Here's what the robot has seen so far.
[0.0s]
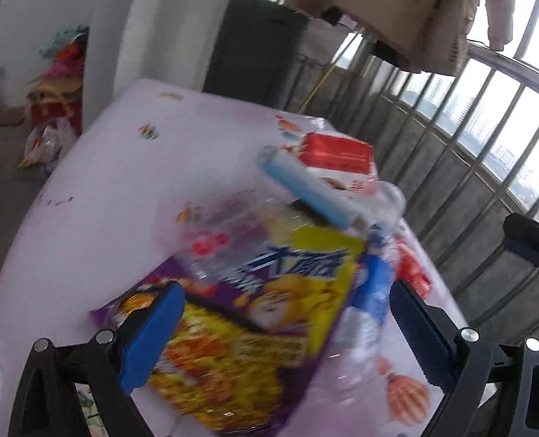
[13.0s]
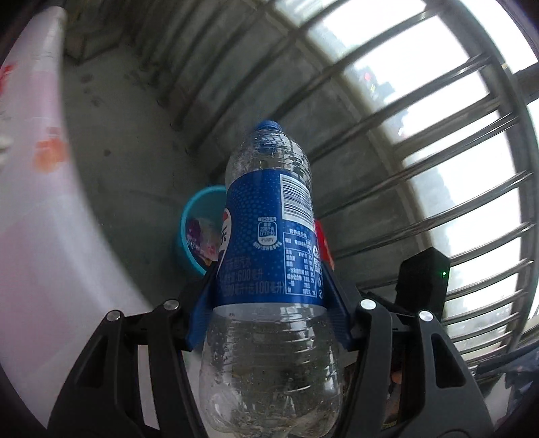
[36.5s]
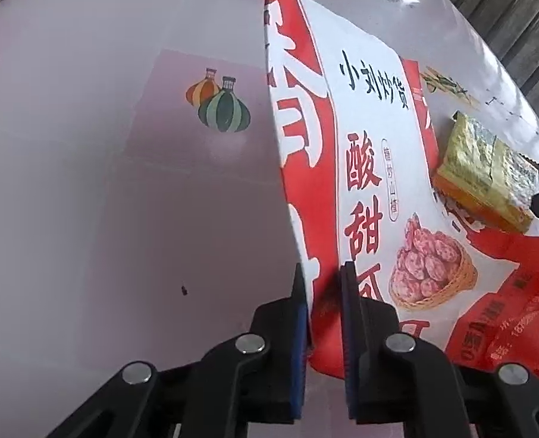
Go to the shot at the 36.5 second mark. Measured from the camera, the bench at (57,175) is 152 mm away.
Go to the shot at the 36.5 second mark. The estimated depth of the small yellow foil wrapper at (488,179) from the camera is 194 mm.
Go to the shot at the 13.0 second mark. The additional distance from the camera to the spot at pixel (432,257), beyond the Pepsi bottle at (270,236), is 56 mm.
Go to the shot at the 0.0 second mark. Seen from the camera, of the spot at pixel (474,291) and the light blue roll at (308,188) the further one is the spot at pixel (474,291).
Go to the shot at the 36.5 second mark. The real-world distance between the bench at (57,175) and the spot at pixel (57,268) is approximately 46 mm.
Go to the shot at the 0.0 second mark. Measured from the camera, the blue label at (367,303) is 190 mm away.
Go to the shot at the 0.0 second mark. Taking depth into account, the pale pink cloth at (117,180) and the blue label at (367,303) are 316 mm apart.
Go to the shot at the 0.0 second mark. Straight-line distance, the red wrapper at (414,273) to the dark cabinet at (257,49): 933 mm.
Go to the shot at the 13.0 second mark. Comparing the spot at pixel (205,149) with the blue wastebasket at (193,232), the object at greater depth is the spot at pixel (205,149).
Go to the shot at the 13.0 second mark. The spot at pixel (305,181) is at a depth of 123 mm.
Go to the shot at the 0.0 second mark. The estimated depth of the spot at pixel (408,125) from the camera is 1108 mm.
